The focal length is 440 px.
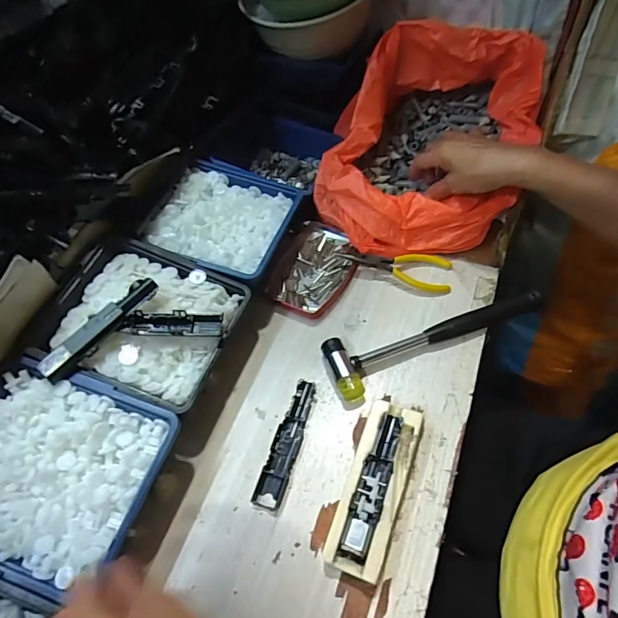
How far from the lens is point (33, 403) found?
35.5cm

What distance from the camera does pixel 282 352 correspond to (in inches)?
17.84

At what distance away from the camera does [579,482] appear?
385mm

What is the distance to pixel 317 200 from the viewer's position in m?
0.519

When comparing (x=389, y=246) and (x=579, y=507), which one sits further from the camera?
(x=389, y=246)

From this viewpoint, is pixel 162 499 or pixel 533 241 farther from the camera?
pixel 533 241

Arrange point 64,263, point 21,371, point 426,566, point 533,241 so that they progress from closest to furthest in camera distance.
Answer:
point 426,566 → point 21,371 → point 64,263 → point 533,241

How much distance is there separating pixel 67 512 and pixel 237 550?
0.440 ft

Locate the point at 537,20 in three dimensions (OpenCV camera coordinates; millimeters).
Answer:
(248, -313, 483)

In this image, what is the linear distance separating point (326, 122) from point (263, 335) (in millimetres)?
322

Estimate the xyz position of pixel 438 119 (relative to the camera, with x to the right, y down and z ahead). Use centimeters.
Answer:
(16.8, -24.7, 57.7)

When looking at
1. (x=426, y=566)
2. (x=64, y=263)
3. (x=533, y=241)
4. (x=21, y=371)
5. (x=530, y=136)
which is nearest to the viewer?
(x=426, y=566)

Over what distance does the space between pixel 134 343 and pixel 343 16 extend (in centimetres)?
40.2

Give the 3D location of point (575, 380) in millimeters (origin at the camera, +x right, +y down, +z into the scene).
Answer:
(476, 129, 791)

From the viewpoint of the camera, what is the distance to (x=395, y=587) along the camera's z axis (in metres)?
0.331

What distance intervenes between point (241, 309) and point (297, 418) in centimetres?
11.8

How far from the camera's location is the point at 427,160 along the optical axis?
48.4cm

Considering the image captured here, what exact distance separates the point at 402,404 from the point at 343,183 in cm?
24.3

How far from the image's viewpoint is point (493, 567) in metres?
0.475

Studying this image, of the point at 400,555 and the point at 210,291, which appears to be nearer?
the point at 400,555

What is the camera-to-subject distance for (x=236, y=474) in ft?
1.271

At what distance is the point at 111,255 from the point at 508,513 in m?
0.513

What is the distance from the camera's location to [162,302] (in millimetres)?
419
